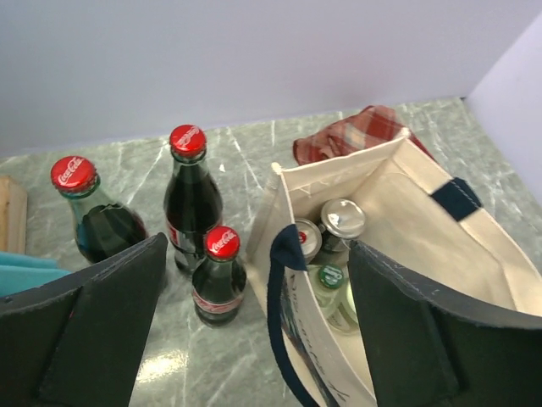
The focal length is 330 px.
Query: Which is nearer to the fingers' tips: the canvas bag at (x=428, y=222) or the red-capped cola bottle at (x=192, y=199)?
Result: The red-capped cola bottle
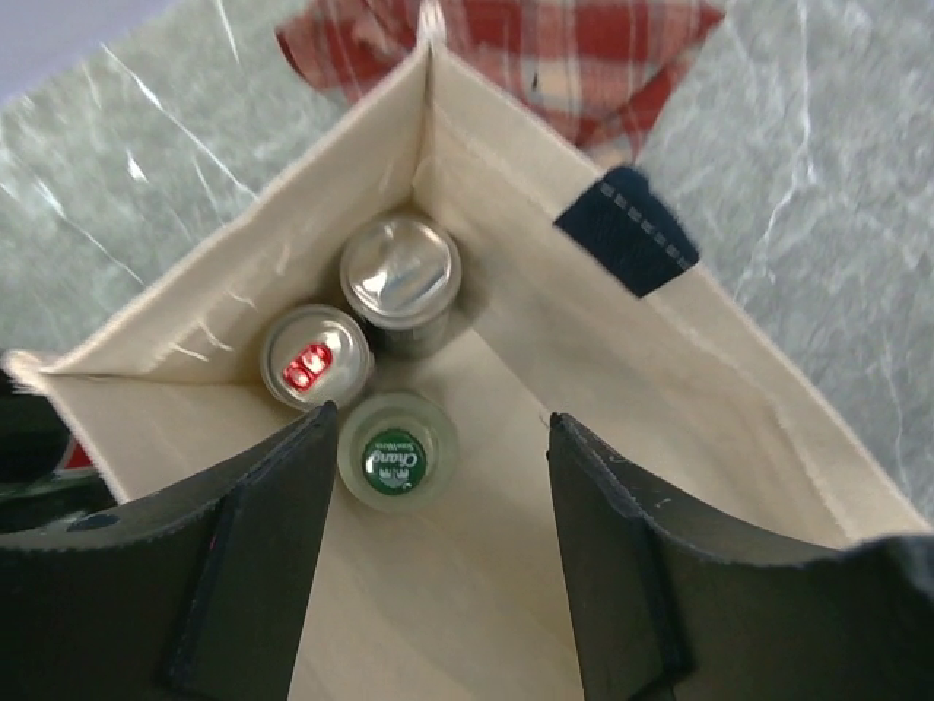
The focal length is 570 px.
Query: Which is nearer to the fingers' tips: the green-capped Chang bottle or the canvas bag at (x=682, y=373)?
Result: The green-capped Chang bottle
